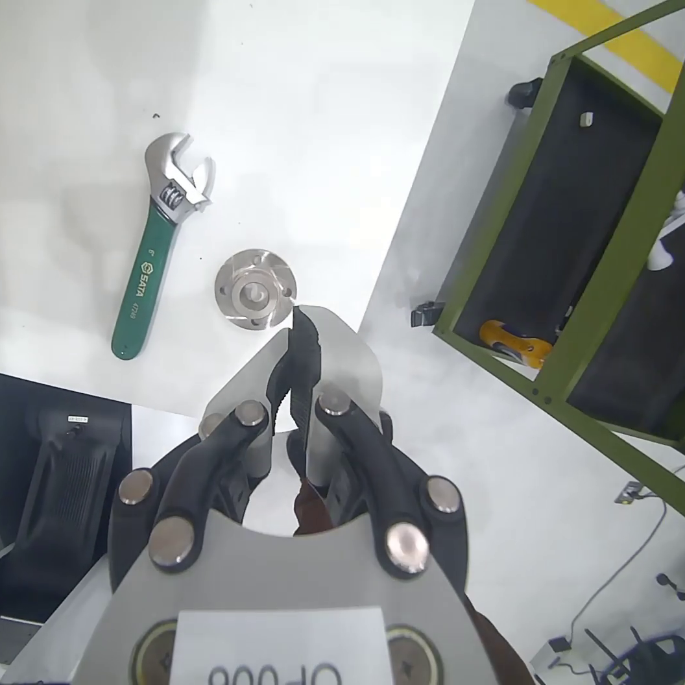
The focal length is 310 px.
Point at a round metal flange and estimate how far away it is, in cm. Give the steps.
Location: (254, 288)
Edge pixels: (215, 289), (296, 289)
Size in the image = 296 - 215 = 81 px
True size ≈ 5.6 cm
Depth = focal length × true size / size in the image = 310 × 5.6 / 81 = 21.4 cm
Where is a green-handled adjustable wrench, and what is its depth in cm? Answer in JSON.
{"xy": [176, 193], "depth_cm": 18.6}
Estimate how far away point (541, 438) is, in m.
1.084
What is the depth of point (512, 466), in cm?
110.8
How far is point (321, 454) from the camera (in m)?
0.087
